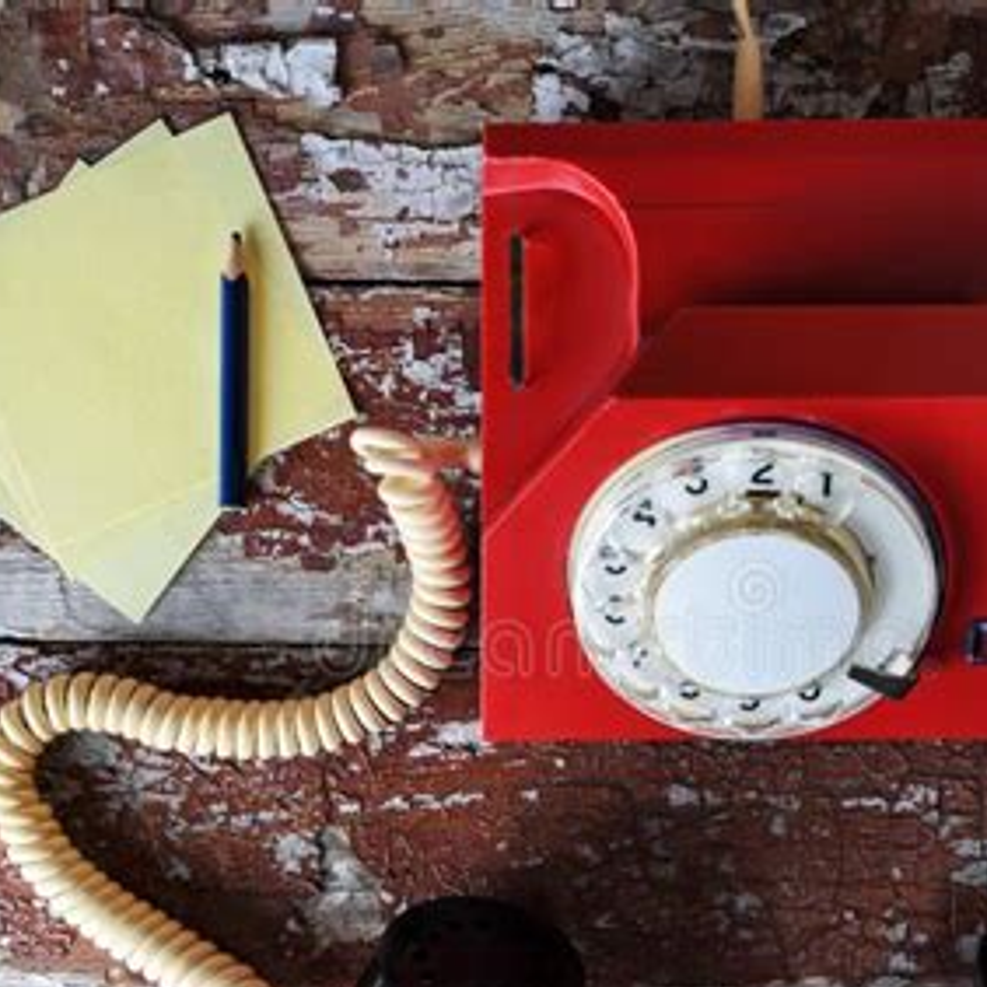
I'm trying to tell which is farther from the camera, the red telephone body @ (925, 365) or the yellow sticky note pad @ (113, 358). The yellow sticky note pad.
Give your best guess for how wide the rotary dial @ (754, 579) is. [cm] About 8.2 centimeters.
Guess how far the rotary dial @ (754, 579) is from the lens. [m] About 0.768 meters.
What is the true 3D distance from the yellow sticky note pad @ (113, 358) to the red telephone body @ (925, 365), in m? About 0.242 meters.
